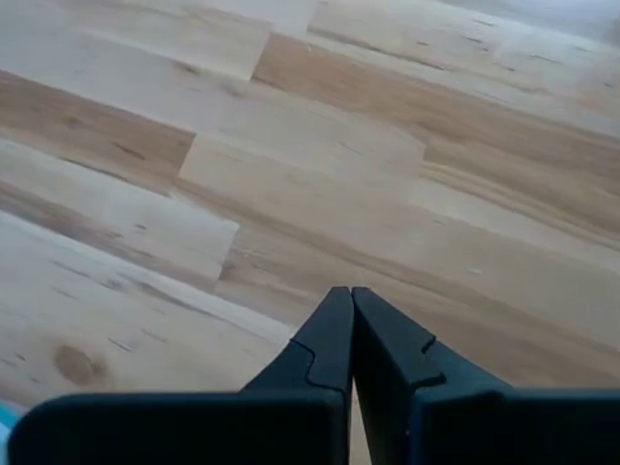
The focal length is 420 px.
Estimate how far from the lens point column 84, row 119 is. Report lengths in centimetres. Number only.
27.6
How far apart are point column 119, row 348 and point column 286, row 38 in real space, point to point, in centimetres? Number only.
21.8
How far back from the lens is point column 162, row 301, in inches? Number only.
9.7
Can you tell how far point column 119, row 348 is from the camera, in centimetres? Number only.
24.2
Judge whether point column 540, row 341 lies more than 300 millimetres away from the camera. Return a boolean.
false
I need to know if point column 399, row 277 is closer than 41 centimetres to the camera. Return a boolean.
true
